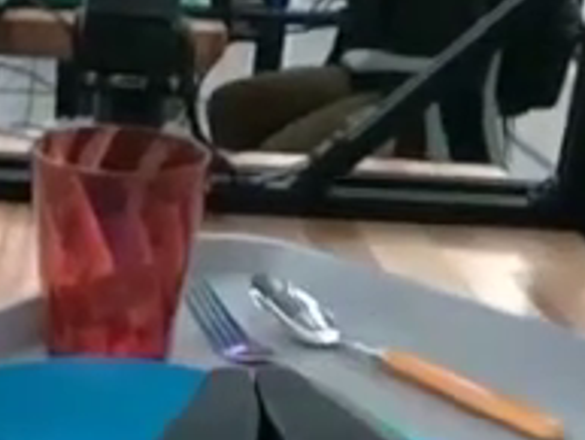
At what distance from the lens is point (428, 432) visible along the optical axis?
0.49m

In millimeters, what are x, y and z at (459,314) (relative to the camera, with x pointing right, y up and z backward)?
(94, -55, -582)

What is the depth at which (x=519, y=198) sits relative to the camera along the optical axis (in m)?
0.84

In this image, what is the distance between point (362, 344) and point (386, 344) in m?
0.02

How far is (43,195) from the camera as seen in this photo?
0.48 m

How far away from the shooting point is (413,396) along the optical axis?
523 mm

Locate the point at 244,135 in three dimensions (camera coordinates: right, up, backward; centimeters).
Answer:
(-12.8, 21.1, -246.6)

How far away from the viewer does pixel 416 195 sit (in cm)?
81.6

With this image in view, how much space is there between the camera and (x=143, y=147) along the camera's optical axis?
525 millimetres

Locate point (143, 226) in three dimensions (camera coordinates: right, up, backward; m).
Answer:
(-0.073, -0.003, -0.476)

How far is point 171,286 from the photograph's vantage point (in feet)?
1.64

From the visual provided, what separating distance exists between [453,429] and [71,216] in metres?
0.21

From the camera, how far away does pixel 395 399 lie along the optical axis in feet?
1.70

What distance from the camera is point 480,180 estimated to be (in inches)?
34.53

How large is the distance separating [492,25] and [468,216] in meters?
0.15

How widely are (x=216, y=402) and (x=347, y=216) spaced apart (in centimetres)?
70.7
